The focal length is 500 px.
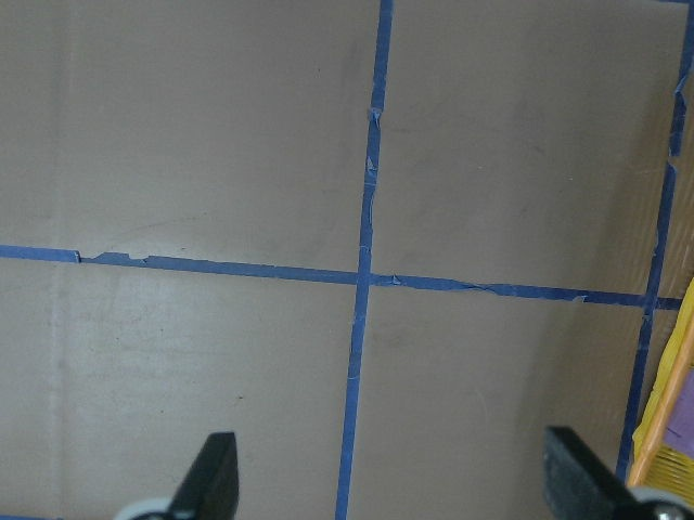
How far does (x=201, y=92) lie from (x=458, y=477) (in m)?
0.381

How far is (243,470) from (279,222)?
0.215 m

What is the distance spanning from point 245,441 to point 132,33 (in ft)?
1.112

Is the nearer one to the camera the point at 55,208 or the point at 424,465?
the point at 55,208

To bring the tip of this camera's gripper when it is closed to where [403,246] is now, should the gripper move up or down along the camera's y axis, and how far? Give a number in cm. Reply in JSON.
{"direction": "up", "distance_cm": 6.8}

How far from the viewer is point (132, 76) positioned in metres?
0.385

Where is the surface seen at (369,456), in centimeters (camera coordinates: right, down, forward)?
(1.3, 17.0, 42.6)

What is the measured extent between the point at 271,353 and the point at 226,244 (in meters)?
0.097

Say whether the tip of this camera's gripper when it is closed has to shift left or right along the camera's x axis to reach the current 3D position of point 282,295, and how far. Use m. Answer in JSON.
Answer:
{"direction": "left", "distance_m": 0.069}

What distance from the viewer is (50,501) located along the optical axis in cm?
42.9

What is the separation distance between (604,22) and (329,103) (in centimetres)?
22.0

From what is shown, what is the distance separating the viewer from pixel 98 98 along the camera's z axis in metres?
0.387

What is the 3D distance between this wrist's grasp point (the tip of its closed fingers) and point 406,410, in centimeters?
27.3

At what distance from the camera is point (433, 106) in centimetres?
38.9

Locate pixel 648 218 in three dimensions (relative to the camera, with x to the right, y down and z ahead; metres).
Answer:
(0.237, -0.031, 0.402)

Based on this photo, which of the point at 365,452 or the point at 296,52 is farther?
the point at 365,452

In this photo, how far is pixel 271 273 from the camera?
40.5 centimetres

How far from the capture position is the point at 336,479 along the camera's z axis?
1.407 feet

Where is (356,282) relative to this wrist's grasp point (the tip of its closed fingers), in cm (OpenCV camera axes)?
(-0.9, -3.9, 24.7)

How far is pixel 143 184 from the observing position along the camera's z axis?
39.5 cm

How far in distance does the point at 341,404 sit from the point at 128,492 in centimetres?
19.9

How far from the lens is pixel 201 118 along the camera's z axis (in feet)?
1.276

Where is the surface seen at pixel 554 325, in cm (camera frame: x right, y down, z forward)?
(16.6, 5.7, 41.3)

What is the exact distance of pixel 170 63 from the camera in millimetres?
384

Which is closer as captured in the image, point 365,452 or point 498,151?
point 498,151
